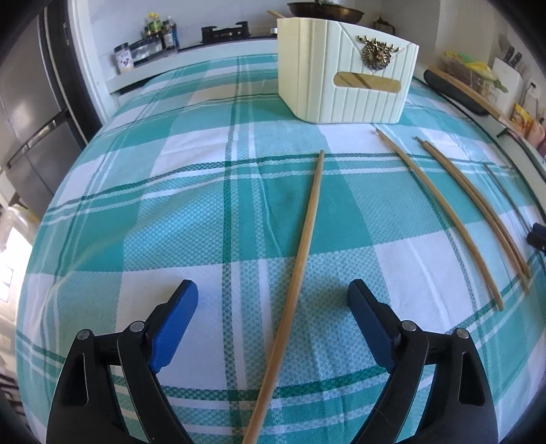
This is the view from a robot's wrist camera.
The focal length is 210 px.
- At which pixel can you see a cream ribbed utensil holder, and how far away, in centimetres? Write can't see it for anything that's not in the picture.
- [344, 68], 16 cm
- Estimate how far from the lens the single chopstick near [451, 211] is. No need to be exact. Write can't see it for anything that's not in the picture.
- About 14 cm.
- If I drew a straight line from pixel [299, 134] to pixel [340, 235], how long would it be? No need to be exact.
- Around 12 cm.
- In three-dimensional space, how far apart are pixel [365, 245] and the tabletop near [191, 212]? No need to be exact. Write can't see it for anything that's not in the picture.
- Somewhere around 13 cm.
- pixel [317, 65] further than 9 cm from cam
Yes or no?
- yes
